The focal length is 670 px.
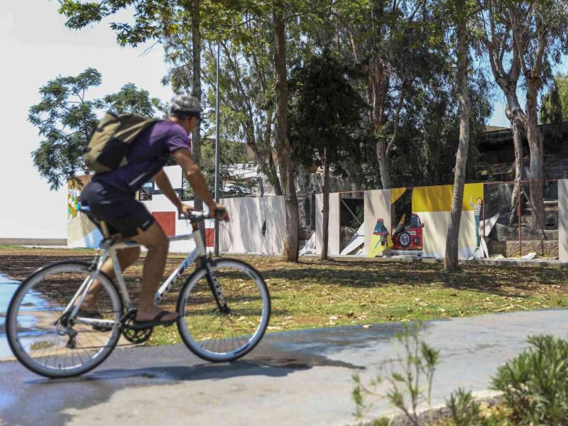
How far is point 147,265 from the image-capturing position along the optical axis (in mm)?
4378

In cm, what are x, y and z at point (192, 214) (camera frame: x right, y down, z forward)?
(-63, 1, 463)

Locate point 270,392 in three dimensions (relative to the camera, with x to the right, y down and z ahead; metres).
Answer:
(-0.07, 1.02, 3.82)

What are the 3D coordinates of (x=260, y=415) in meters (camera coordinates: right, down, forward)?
(-0.12, 1.02, 3.40)

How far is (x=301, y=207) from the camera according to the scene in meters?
34.8

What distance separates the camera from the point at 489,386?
3.83m

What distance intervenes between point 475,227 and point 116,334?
17.5 meters

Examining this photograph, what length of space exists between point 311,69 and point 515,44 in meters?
12.4

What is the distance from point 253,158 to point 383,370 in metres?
40.7

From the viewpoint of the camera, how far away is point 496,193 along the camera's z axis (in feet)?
116

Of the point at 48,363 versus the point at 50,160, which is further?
the point at 50,160

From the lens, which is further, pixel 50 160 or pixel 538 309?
pixel 50 160

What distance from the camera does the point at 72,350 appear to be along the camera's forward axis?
4323 millimetres

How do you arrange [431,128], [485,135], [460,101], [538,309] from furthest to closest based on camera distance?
[485,135] → [431,128] → [460,101] → [538,309]

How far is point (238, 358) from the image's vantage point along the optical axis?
15.6ft

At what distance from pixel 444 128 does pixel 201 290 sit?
1204 inches

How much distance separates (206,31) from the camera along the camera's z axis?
67.7 feet

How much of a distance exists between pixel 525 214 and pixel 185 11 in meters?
20.2

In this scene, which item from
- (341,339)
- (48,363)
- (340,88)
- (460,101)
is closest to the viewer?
(48,363)

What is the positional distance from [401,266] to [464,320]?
11980 millimetres

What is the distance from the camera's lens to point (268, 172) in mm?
34132

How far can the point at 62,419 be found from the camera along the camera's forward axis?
11.0 feet

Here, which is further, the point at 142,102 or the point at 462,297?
the point at 142,102
